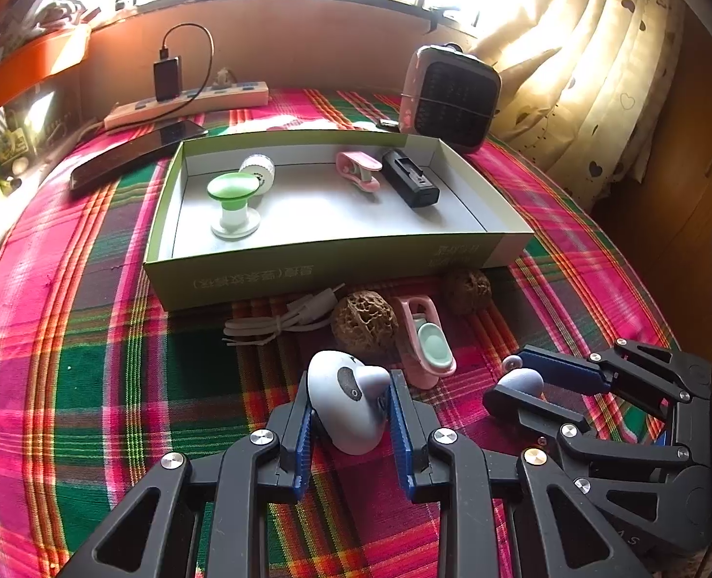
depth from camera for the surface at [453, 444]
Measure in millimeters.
About 72 mm
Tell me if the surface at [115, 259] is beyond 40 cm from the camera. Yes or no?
No
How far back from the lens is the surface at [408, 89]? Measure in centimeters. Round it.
About 29 cm
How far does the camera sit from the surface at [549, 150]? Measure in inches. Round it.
About 24 in
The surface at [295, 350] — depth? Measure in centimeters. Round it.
About 14 cm
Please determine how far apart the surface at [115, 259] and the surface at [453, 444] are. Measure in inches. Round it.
About 8 in
